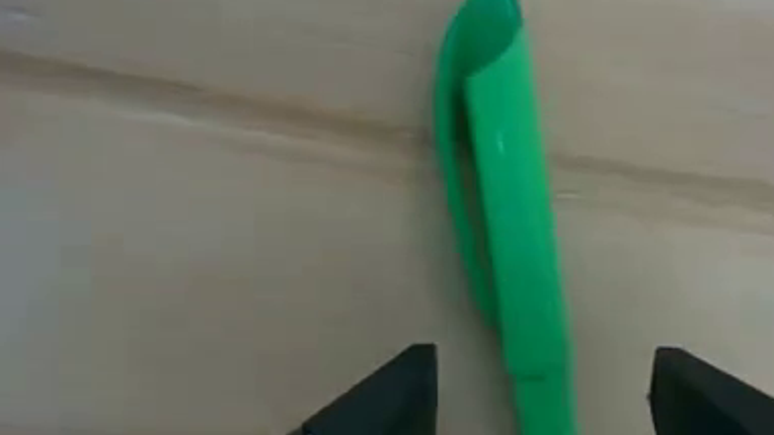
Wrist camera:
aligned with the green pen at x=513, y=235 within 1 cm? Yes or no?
no
